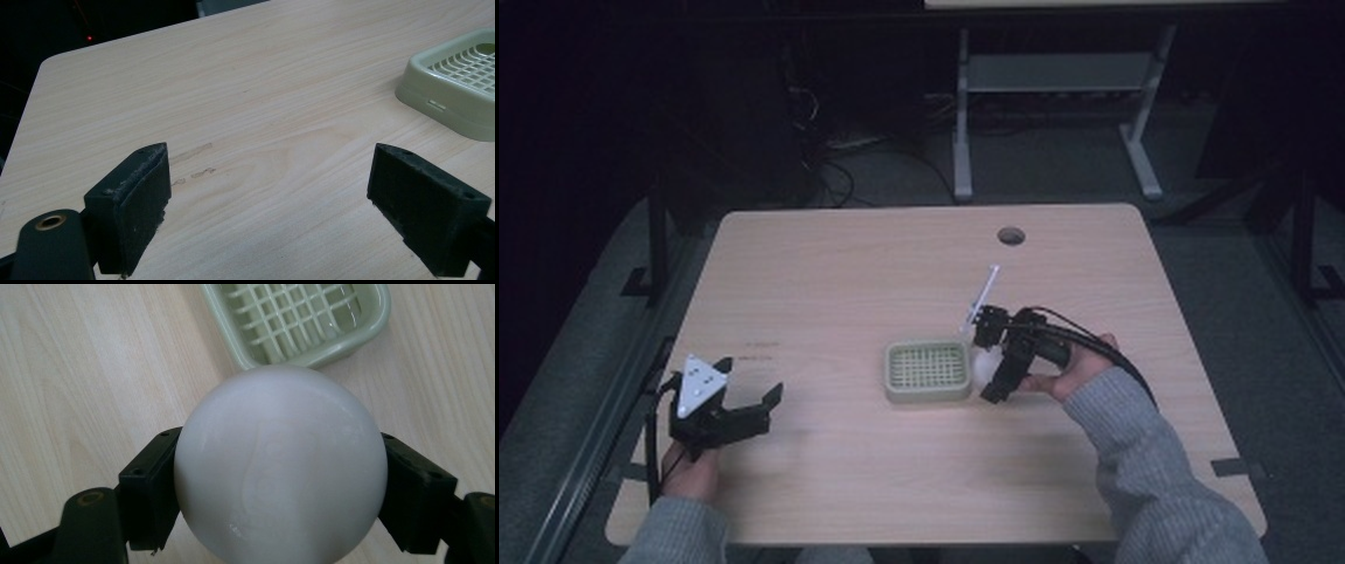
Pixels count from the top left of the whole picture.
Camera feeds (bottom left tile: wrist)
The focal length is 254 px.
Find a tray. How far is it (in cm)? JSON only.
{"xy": [304, 319], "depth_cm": 14.8}
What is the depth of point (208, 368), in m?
0.160
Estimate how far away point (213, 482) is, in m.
0.068
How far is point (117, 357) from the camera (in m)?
0.161
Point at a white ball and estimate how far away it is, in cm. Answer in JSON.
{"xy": [280, 464], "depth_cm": 6.5}
